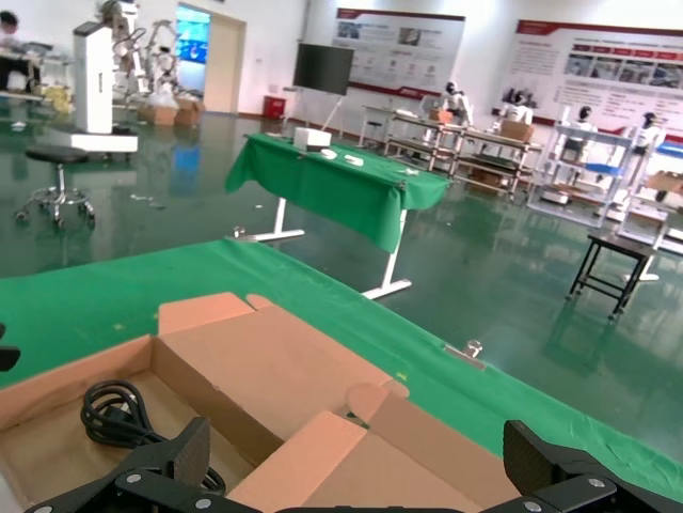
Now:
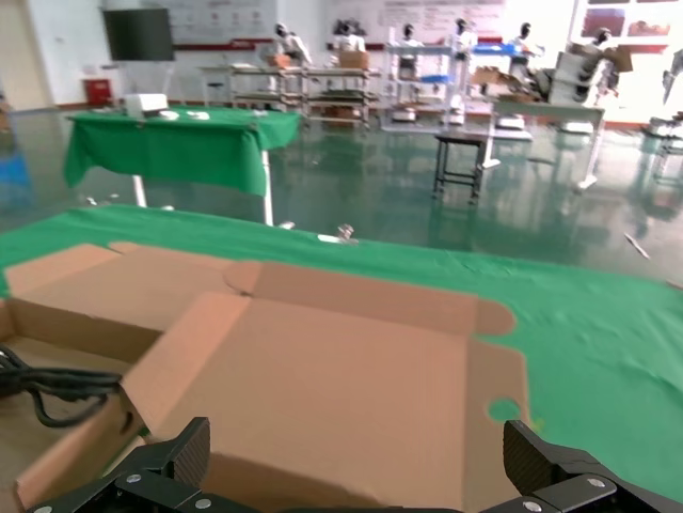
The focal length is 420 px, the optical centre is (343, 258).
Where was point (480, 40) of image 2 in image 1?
[669, 138]
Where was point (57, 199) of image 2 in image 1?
[213, 195]
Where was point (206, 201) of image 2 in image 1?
[335, 233]
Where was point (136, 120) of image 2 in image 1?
[299, 151]
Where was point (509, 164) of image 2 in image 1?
[668, 281]
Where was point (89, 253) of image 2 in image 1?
[228, 303]
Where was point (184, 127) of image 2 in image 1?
[338, 168]
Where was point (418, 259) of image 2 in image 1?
[551, 414]
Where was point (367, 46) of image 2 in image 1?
[535, 119]
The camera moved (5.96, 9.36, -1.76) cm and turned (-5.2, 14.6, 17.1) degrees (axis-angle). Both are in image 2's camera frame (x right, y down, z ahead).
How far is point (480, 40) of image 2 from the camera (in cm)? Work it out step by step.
Match in image 1: (669, 138)
Lens distortion: small
Corrected for the turn = (669, 138) rotated by (5.2, -14.6, -17.1) degrees = (485, 47)
Parallax in y = 47 - 40 = 7 px, too small to triangulate
Depth: about 469.1 cm
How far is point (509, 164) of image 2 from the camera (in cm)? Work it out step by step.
Match in image 1: (668, 281)
Lens distortion: small
Corrected for the turn = (668, 281) rotated by (5.2, -14.6, -17.1) degrees = (514, 173)
Parallax in y = 173 - 164 = 9 px, too small to triangulate
Depth: about 371.5 cm
